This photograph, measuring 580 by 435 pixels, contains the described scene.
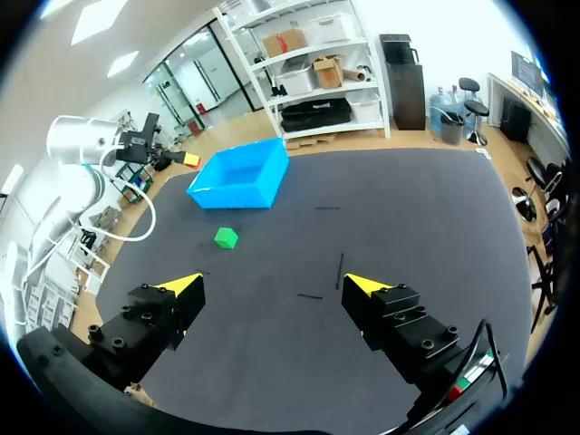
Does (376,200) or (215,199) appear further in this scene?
(215,199)

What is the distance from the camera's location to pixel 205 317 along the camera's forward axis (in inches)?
11.16

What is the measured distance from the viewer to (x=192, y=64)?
2.811 m

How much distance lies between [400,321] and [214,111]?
446.6 centimetres

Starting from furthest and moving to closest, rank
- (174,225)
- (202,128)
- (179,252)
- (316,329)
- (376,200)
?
(202,128), (174,225), (179,252), (376,200), (316,329)

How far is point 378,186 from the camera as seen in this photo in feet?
1.087

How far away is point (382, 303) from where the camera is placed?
0.231ft

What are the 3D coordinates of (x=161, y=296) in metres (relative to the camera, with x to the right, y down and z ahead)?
(-0.057, 0.041, 0.073)

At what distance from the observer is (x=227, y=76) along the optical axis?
3014mm

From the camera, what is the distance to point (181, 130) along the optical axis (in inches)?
150.55

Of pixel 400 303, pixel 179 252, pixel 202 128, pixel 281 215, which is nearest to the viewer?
pixel 400 303

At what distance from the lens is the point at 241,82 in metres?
3.031

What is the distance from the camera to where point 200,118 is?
373.3cm

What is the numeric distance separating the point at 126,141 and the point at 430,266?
22.01 inches

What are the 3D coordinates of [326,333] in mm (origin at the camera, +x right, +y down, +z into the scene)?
(61, 159, 208)

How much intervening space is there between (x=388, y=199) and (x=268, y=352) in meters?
0.314

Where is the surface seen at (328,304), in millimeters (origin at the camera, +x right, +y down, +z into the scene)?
(66, 127, 235)

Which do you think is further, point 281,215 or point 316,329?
point 281,215

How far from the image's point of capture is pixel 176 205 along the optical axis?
1.930 ft

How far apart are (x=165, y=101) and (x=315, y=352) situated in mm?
4861

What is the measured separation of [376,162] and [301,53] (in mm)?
1442

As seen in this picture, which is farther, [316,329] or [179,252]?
[179,252]

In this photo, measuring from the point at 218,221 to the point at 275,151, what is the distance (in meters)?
0.209
